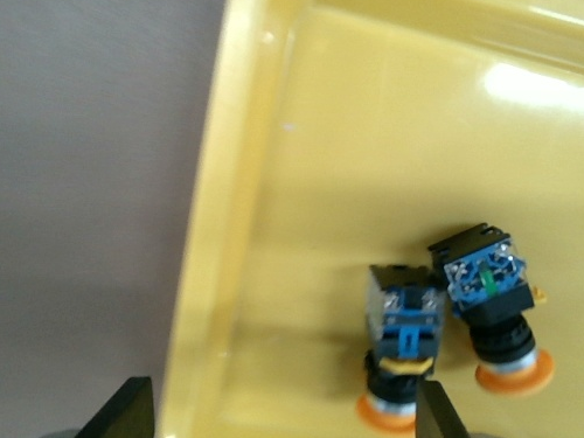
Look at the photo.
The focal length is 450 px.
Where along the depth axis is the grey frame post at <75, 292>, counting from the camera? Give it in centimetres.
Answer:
Grey frame post not visible
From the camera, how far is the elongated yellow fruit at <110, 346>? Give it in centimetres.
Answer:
Can't see any elongated yellow fruit
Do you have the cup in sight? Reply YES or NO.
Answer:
NO
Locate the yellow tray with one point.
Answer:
<247, 179>
